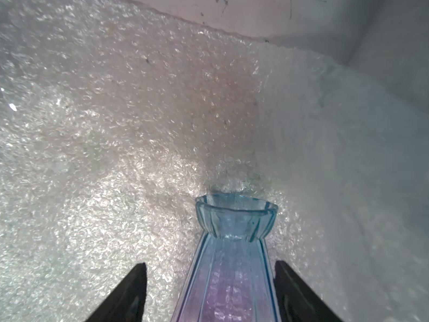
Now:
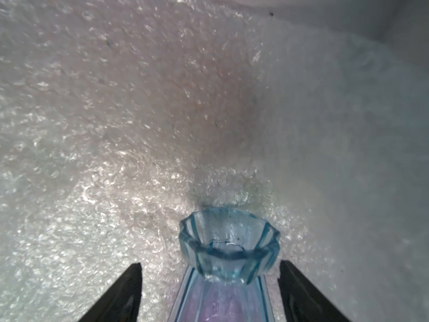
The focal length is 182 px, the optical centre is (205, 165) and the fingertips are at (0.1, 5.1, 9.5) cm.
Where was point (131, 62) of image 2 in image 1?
[163, 74]
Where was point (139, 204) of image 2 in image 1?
[161, 186]
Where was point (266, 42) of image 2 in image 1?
[262, 60]
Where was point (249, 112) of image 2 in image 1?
[251, 112]
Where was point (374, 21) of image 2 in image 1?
[344, 46]
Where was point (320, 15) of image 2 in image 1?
[302, 42]
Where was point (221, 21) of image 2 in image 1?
[229, 46]
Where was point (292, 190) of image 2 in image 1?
[288, 180]
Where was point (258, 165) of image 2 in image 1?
[259, 156]
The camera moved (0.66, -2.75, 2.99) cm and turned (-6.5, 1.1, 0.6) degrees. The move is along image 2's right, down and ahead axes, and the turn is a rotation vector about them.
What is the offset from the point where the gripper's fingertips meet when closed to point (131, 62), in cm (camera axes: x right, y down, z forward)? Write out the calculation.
Same point in image 1: (163, 74)
Lens distortion: small
Corrected for the turn = (163, 74) rotated by (6.5, -1.1, -0.6) degrees = (155, 46)
Parallax in x = 155 - 131 = 24 px
Pixels from centre = 155 - 205 = -50 px
Depth = (focal length · move right - pixels from centre · move ahead) / parallax = (182 · 0.66 - (-50) · 2.99) / 24 = (120.12 - (-149.5)) / 24 = 269.62 / 24 = 11.2 cm
Right of the camera ≈ -4.6 cm
Down from the camera ≈ -5.9 cm
From the fingertips = (right, down, depth) - fingertips = (-4.6, -5.9, 11.2) - (0.1, 5.1, 9.5) = (-4.7, -11.0, 1.7) cm
Would the fingertips close on that exact spot? no
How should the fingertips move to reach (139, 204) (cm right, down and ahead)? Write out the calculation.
Same point in image 1: (161, 186)
Lens distortion: small
Corrected for the turn = (161, 186) rotated by (6.5, -1.1, -0.6) degrees = (158, 166)
Parallax in y = 166 - 204 = -38 px
Pixels from centre = 166 - 165 = 1 px
Depth = (focal length · move down - pixels from centre · move ahead) / parallax = (182 · (-2.75) - 1 · 2.99) / (-38) = (-500.5 - 2.99) / (-38) = -503.49 / (-38) = 13.2 cm
Right of the camera ≈ -4.8 cm
Down from the camera ≈ 2.6 cm
From the fingertips = (right, down, depth) - fingertips = (-4.8, 2.6, 13.2) - (0.1, 5.1, 9.5) = (-4.9, -2.5, 3.7) cm
Would the fingertips close on that exact spot? no
